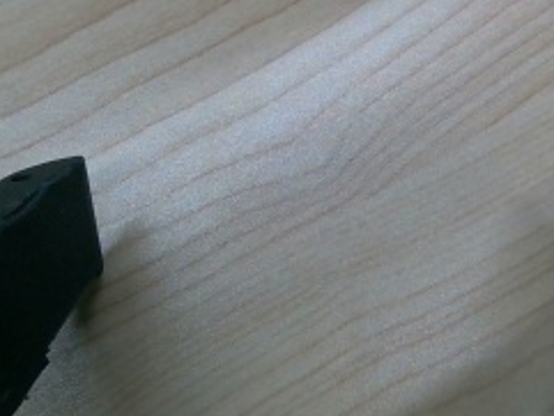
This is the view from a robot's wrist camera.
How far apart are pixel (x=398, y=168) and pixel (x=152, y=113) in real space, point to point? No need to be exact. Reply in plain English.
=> The distance is about 0.05 m.
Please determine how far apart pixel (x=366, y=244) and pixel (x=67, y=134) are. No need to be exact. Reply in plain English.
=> Somewhere around 0.07 m.
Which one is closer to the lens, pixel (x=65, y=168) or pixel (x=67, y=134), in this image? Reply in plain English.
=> Pixel (x=65, y=168) sits closer.
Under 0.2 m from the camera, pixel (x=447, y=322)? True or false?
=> True.
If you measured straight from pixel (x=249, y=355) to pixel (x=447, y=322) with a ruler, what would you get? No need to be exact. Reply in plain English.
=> Somewhere around 0.04 m.
